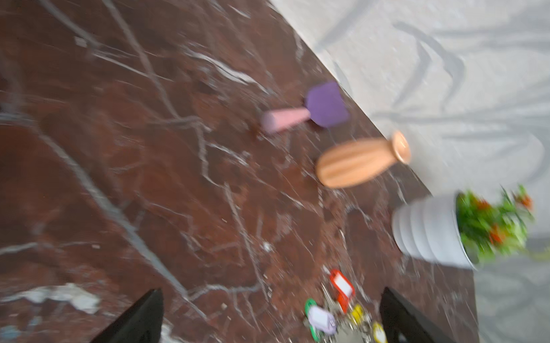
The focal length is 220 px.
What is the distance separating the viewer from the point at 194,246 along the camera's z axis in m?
0.232

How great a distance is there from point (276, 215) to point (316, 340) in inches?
6.44

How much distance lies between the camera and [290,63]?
39.8 centimetres

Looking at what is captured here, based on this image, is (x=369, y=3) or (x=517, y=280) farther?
(x=517, y=280)

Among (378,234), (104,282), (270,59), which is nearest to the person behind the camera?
(104,282)

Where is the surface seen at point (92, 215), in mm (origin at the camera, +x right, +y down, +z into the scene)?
(-157, 36, 189)

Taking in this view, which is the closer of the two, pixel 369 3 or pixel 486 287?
pixel 369 3

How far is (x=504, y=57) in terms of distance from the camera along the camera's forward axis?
38.6 cm

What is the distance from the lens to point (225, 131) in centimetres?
28.7

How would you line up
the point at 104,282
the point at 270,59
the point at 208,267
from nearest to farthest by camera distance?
the point at 104,282 < the point at 208,267 < the point at 270,59

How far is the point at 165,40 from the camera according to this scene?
0.872 feet

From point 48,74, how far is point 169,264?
0.191m

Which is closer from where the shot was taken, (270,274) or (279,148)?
(270,274)

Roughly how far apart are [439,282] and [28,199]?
0.749 m

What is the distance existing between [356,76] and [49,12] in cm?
48.5

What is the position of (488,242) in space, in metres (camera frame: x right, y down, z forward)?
(0.339, 0.105, 0.361)

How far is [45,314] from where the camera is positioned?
0.524 feet

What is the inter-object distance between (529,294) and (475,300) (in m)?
0.132

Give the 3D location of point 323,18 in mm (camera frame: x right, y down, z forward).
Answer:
(92, -271, 429)

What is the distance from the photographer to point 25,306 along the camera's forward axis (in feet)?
0.509

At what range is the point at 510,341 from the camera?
0.614 m

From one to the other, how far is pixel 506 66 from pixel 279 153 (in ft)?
1.384

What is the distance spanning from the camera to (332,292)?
0.335m
